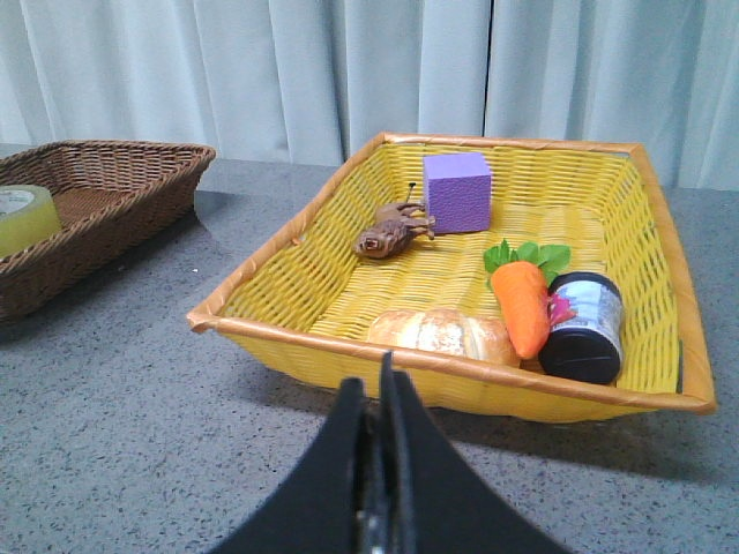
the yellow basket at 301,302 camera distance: 44.2 cm
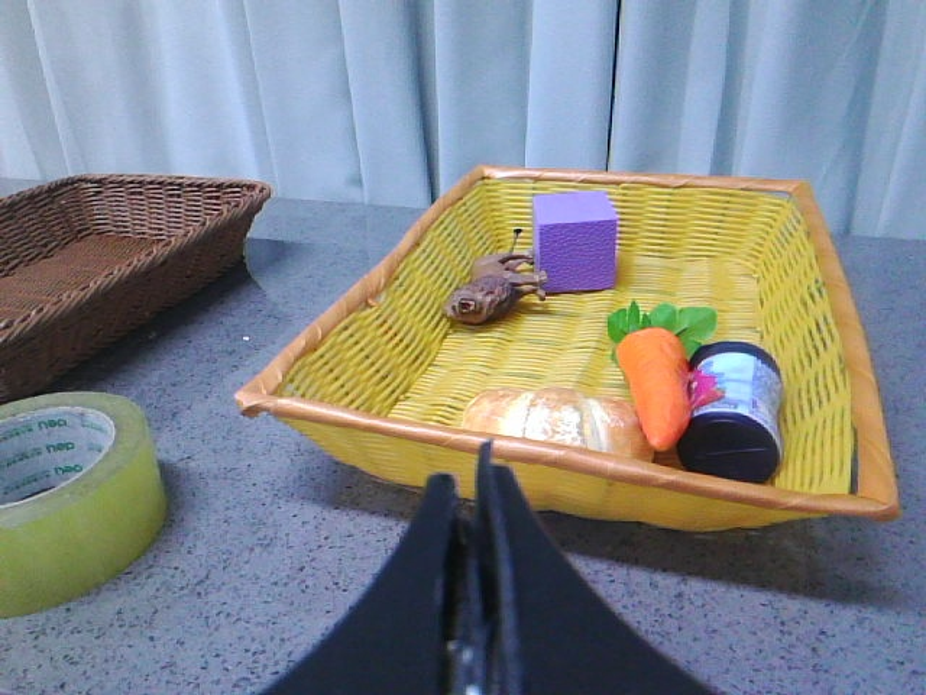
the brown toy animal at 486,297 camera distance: 51.4 cm
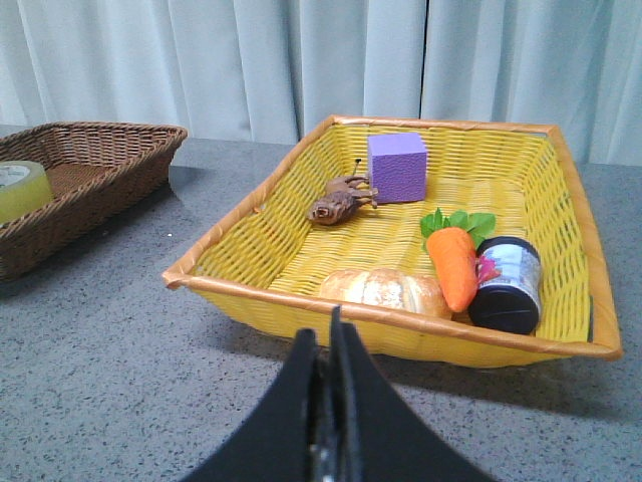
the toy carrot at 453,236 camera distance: 40.8 cm
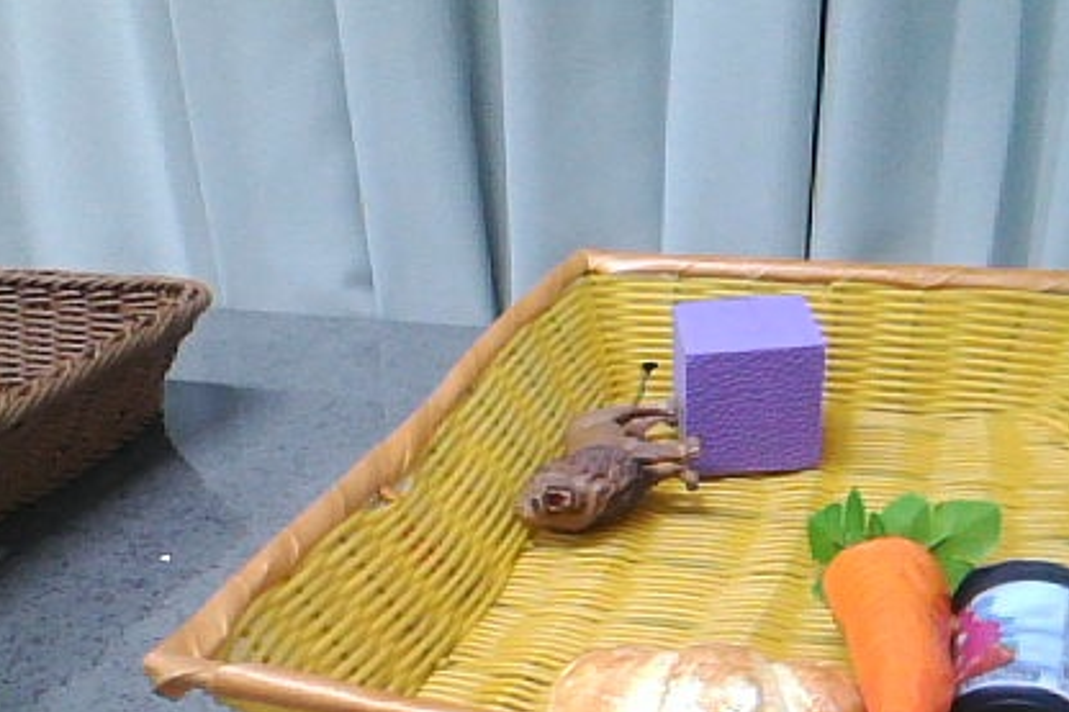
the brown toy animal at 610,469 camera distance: 51.9 cm
